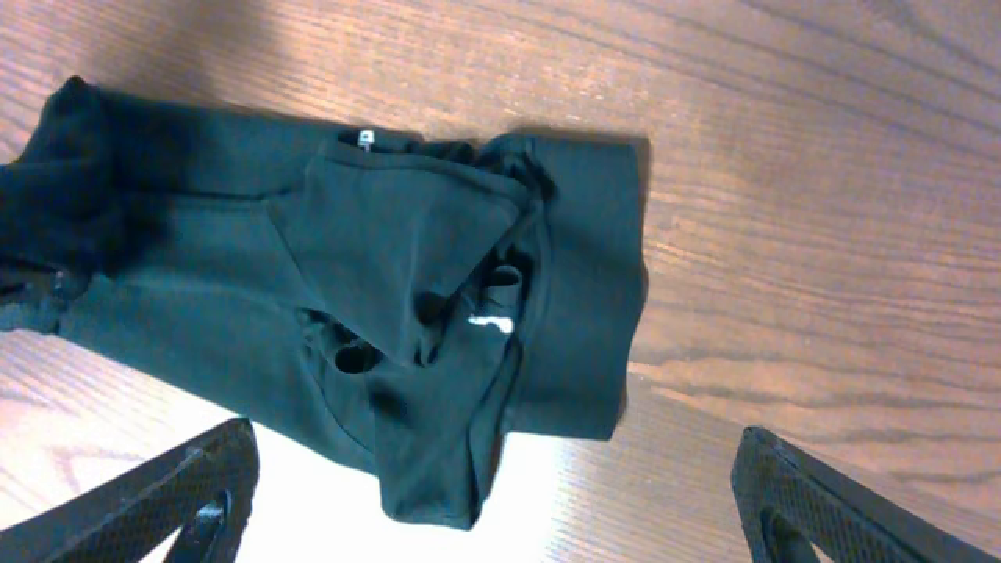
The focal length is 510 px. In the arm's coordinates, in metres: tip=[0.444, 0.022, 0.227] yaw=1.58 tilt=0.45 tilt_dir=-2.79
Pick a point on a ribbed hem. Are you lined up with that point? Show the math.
Ribbed hem: at (571, 377)
Going straight down, the gripper lands at: (555, 334)
Gap right in the picture ≈ 0.011 m
Gap up in the picture ≈ -0.027 m
Picture right, in the arm's axes = (cos(yaw), sin(yaw)) = (cos(1.58), sin(1.58)) = (-0.009, 1.000)
Picture up, in the arm's axes = (-sin(yaw), cos(yaw)) = (-1.000, -0.009)
Move = gap right × picture right + gap up × picture up = 0.011 × (-0.009, 1.000) + (-0.027) × (-1.000, -0.009) = (0.027, 0.011) m
Goal = tip + move = (0.444, 0.022) + (0.027, 0.011) = (0.471, 0.033) m
Length of the move = √(0.027² + 0.011²) = 0.029 m
Lined up (within 0.02 m)? 0.029 ≥ 0.02, so no
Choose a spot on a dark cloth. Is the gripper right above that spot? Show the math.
Dark cloth: at (383, 291)
Going straight down, the gripper lands at: (555, 334)
Gap right in the picture ≈ -0.097 m
Gap up in the picture ≈ 0.026 m
Picture right, in the arm's axes = (cos(yaw), sin(yaw)) = (cos(1.58), sin(1.58)) = (-0.009, 1.000)
Picture up, in the arm's axes = (-sin(yaw), cos(yaw)) = (-1.000, -0.009)
Move = gap right × picture right + gap up × picture up = -0.097 × (-0.009, 1.000) + 0.026 × (-1.000, -0.009) = (-0.025, -0.097) m
Goal = tip + move = (0.444, 0.022) + (-0.025, -0.097) = (0.419, -0.075) m
Length of the move = √((-0.025)² + (-0.097)²) = 0.100 m
Lined up (within 0.02 m)? 0.100 ≥ 0.02, so no
